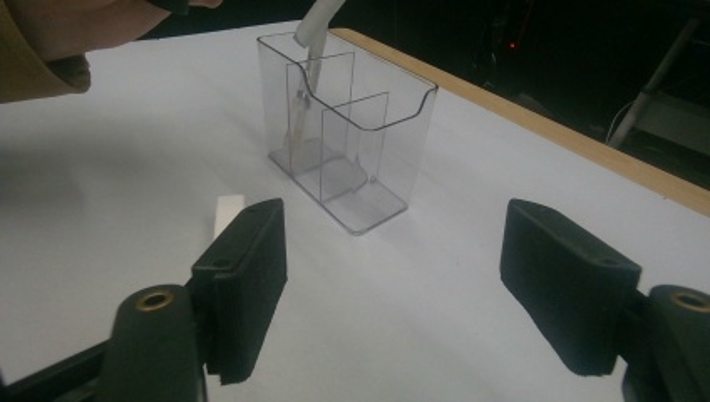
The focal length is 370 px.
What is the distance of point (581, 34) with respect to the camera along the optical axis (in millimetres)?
1683

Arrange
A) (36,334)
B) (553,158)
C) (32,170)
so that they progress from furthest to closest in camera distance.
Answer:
1. (553,158)
2. (32,170)
3. (36,334)

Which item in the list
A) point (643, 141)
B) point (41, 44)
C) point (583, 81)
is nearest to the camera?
point (41, 44)

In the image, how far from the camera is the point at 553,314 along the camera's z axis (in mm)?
79

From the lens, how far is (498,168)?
13.78 inches

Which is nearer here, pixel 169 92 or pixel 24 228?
pixel 24 228

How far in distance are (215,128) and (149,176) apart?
89 millimetres

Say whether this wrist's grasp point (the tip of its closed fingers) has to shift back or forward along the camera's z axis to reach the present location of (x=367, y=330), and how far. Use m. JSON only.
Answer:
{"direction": "forward", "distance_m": 0.094}

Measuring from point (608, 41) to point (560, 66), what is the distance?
23.4 cm

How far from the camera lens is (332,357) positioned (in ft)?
0.63

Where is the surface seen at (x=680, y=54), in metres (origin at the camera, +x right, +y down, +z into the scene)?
(1.143, -0.513, 1.271)

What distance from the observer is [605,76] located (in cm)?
163.6

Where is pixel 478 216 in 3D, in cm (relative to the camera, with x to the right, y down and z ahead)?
(9.9, 1.3, 29.3)

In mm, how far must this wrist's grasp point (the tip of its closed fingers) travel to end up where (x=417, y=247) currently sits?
155

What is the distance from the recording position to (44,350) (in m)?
0.18

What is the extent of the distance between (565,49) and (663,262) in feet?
6.11

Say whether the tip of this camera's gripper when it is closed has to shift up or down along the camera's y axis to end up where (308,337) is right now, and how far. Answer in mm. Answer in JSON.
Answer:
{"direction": "down", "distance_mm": 69}

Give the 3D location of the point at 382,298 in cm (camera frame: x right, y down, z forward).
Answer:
(1.7, 6.0, 22.4)

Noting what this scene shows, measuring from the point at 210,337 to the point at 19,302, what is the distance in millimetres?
207

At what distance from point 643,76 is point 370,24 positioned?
1.17m

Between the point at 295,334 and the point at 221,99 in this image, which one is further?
the point at 221,99

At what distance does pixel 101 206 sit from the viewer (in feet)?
0.85

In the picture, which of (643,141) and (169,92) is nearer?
(169,92)

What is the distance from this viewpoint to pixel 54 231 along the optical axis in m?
0.24

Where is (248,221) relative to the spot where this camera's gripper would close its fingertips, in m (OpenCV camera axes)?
(-0.034, -0.002, -0.027)

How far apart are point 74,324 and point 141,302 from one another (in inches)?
7.00

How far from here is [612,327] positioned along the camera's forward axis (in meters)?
0.07
